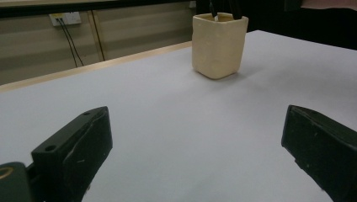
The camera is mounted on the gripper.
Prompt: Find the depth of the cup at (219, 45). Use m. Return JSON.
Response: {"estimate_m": 0.316}

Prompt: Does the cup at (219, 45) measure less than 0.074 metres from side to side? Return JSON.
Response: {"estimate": false}

